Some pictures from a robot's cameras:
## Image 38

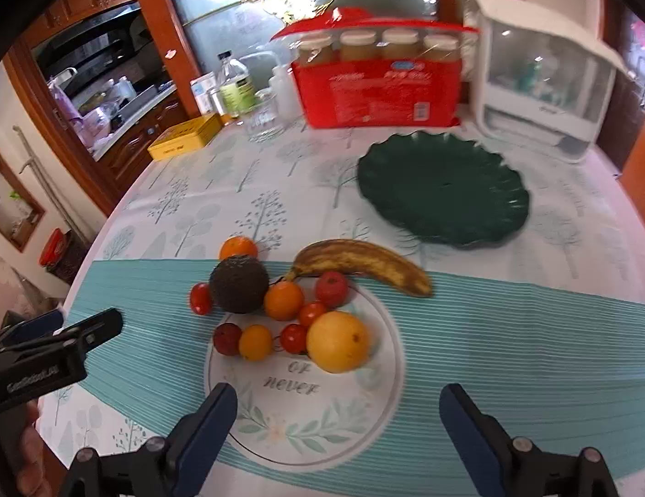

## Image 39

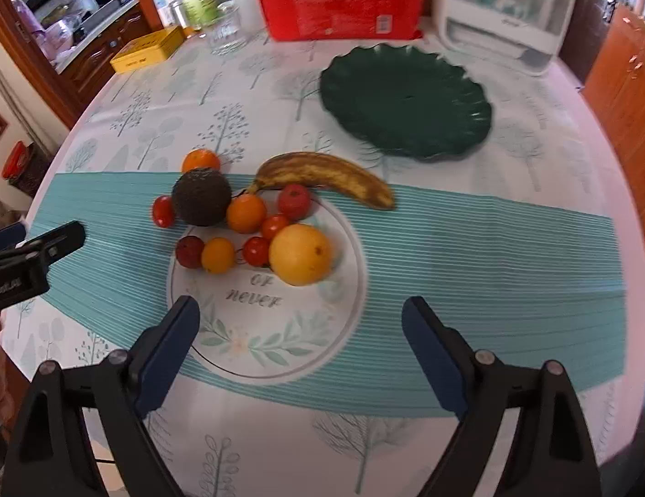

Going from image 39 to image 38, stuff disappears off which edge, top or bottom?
bottom
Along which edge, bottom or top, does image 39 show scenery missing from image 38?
bottom
